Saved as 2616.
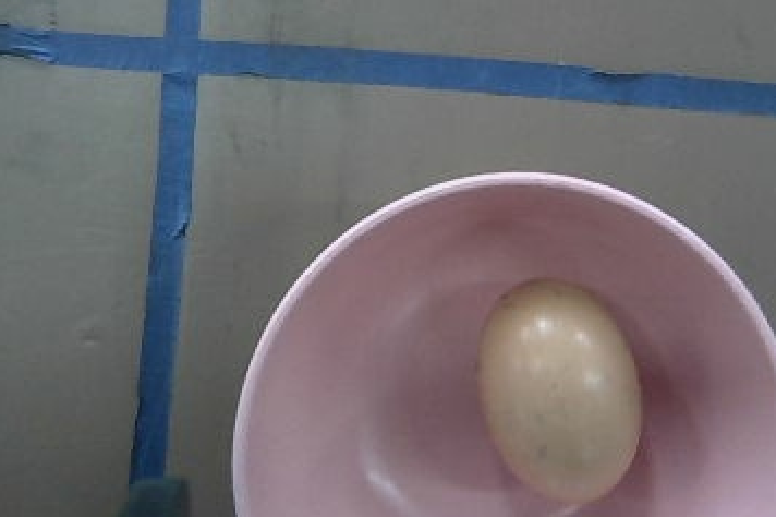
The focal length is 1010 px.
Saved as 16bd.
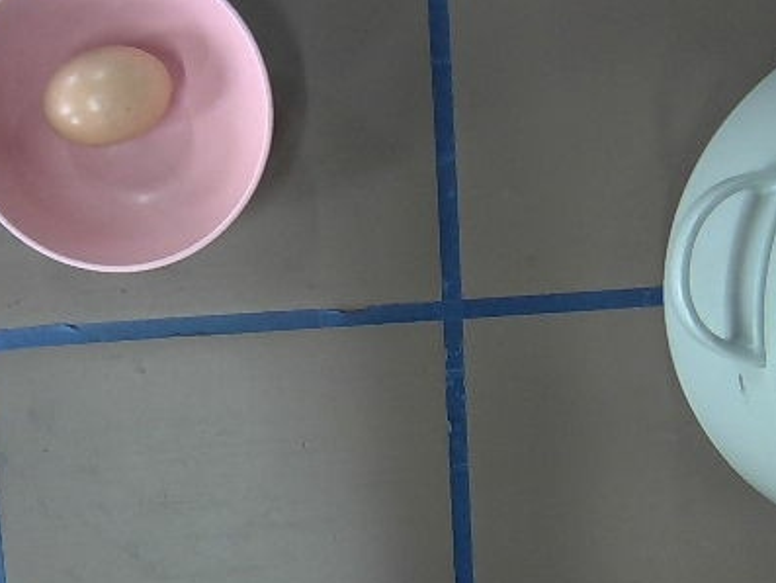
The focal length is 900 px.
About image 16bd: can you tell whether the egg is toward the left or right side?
Left
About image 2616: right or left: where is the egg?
Right
